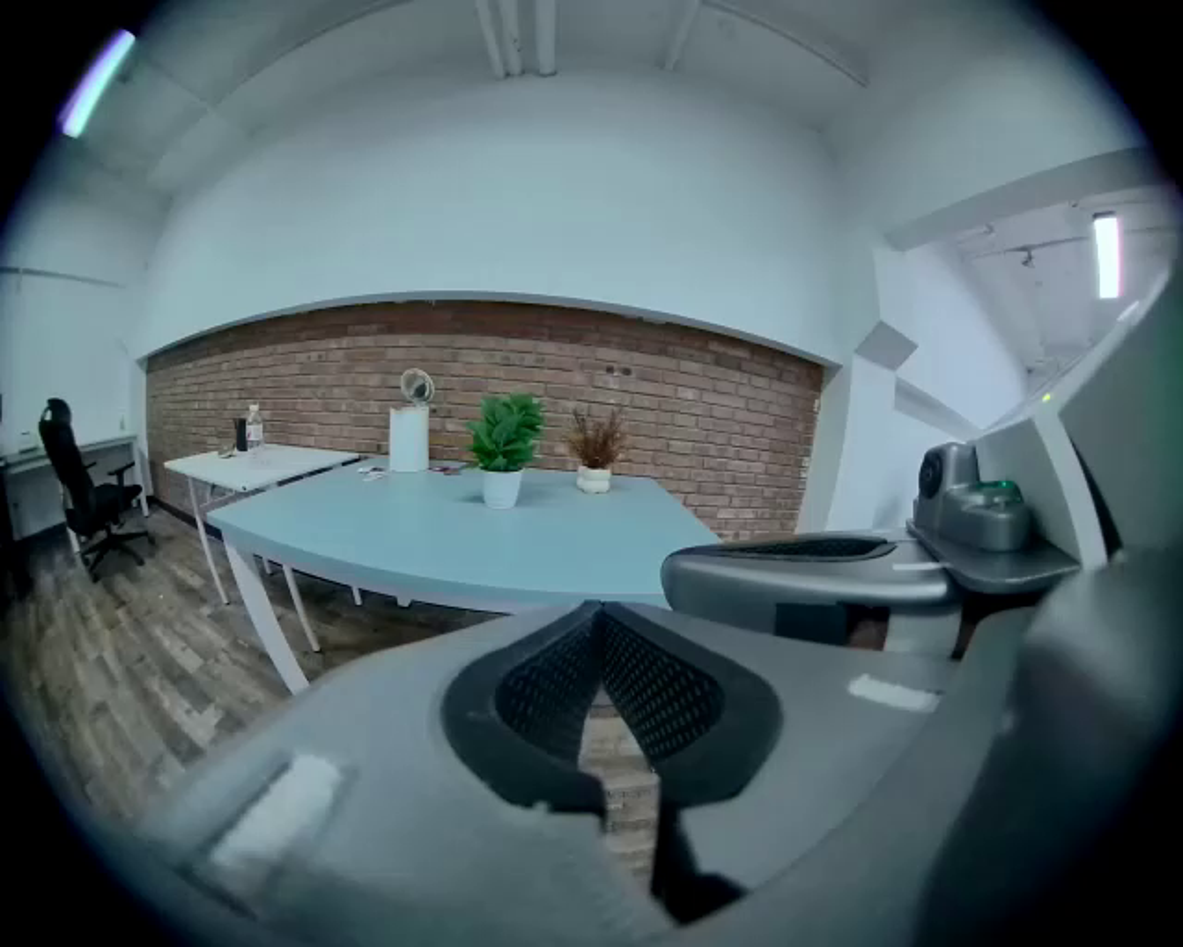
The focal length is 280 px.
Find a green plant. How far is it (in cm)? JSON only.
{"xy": [507, 431], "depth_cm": 58.2}
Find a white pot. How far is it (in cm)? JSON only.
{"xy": [503, 489], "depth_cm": 62.1}
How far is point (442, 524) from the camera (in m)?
0.518
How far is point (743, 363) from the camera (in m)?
1.108
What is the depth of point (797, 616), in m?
0.069
